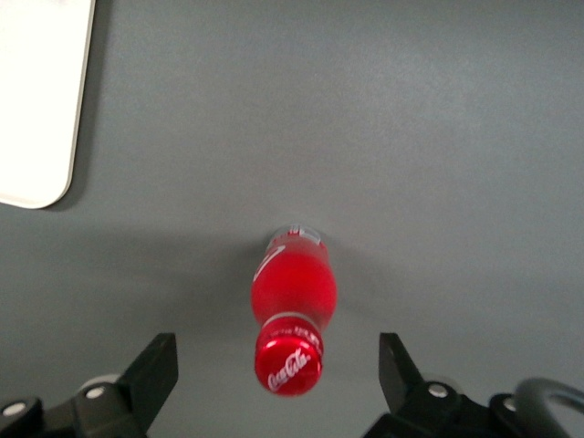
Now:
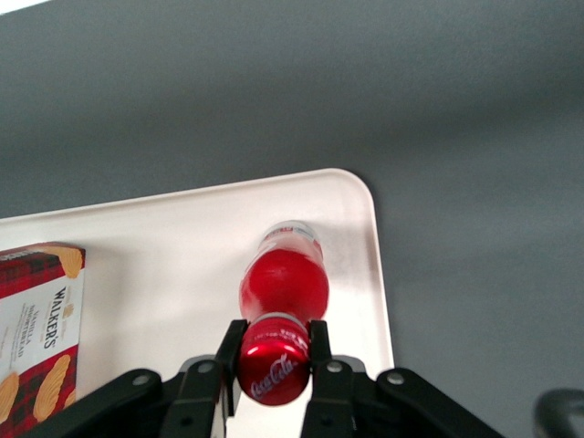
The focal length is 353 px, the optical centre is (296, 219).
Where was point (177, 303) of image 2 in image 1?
out of view
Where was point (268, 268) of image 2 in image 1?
moved
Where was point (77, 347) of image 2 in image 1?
out of view
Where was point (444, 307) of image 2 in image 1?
[151, 76]
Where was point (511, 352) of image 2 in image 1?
[200, 146]
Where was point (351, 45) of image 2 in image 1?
out of view
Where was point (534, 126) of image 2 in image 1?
out of view
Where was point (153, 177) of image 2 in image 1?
out of view
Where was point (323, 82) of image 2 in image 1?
out of view
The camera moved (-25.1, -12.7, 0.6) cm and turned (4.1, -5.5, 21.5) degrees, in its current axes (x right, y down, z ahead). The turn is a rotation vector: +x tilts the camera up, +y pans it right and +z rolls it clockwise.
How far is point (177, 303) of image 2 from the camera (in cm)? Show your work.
Same point in image 1: out of view, so can't triangulate
Estimated depth ≈ 31.2 cm
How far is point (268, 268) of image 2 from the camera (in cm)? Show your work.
Same point in image 1: it moved, so can't triangulate
Estimated depth ≈ 17.0 cm
